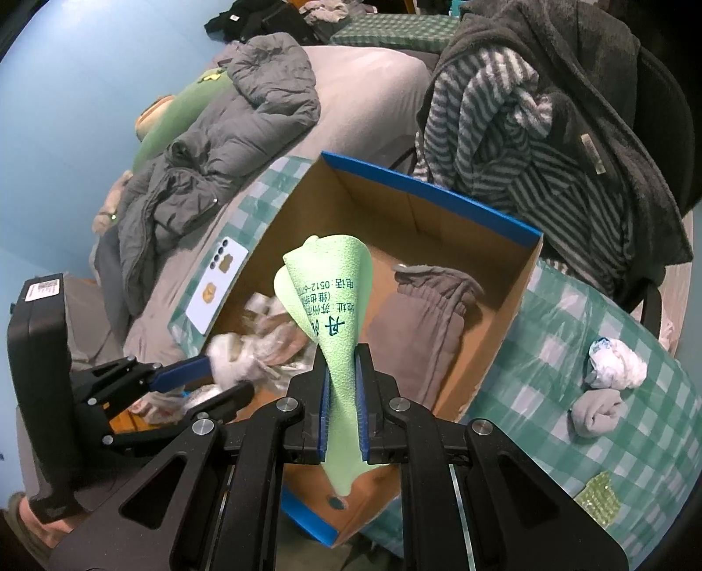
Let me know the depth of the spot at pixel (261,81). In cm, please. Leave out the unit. 77.4
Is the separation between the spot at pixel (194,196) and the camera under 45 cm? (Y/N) N
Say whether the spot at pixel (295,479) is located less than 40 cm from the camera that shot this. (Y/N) Y
